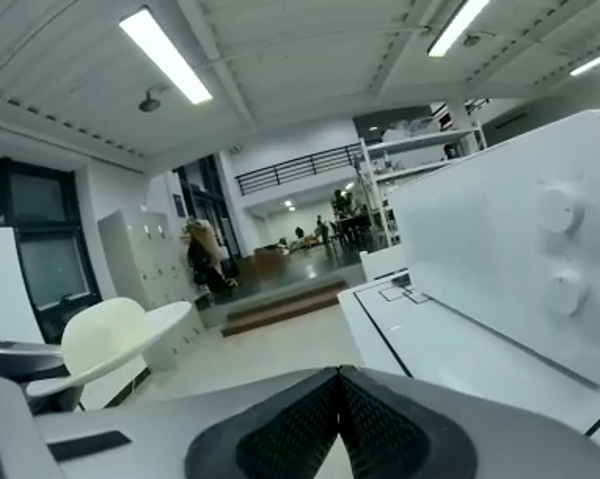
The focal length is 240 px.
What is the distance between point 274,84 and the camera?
275.1 centimetres

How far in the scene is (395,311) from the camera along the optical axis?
17.61 inches

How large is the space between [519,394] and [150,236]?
3.341 meters

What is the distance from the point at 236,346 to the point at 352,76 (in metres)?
3.785

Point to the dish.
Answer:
(117, 333)

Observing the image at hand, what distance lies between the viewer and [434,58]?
2550 mm

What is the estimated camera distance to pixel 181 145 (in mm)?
3557

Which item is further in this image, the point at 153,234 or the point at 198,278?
the point at 198,278

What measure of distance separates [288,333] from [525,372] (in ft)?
8.217

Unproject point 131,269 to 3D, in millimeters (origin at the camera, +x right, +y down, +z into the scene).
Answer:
(-1851, 291, 2363)

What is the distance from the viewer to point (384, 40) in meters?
2.193

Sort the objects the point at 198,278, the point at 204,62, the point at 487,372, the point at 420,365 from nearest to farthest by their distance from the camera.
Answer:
the point at 487,372
the point at 420,365
the point at 204,62
the point at 198,278

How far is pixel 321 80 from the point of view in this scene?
2899 mm

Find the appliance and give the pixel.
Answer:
(542, 252)

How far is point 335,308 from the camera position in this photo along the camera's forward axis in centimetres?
278.5

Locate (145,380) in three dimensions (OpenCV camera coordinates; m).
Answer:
(-1.787, 1.511, 2.204)

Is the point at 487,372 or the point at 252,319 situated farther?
the point at 252,319

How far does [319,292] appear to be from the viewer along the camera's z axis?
10.675 feet

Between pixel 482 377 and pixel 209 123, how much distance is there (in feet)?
12.755
